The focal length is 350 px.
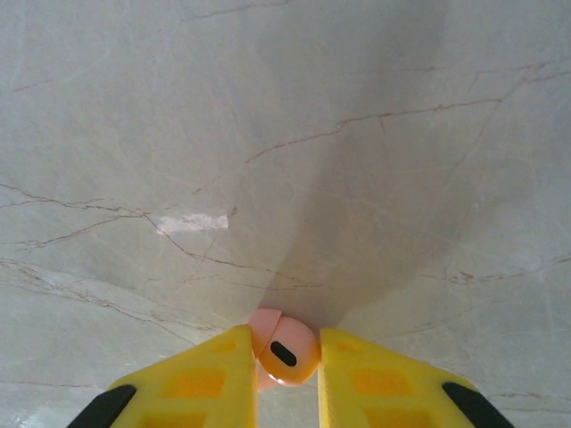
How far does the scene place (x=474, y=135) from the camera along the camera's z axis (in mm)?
65

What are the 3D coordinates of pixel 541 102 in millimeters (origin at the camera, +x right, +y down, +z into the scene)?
(46, -20, 61)

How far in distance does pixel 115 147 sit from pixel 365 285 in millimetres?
67

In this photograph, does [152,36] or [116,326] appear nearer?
[152,36]

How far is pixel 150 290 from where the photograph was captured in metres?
0.099

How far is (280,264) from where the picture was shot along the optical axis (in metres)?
0.087

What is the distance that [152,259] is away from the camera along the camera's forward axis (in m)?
0.093

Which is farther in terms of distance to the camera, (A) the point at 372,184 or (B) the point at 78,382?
(B) the point at 78,382

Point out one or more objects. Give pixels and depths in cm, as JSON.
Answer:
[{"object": "held coral bud", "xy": [286, 355], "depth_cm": 8.9}]

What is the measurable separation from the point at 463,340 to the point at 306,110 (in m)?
0.069

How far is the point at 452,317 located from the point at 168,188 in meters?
0.076

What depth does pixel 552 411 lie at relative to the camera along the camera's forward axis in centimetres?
9.4

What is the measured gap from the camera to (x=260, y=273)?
0.089 meters

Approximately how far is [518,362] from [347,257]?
53mm

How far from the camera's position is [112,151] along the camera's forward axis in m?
0.080

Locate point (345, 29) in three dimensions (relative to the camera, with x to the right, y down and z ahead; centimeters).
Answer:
(1.1, -3.3, 6.1)

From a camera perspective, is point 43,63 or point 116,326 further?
point 116,326

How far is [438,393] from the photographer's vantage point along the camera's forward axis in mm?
59
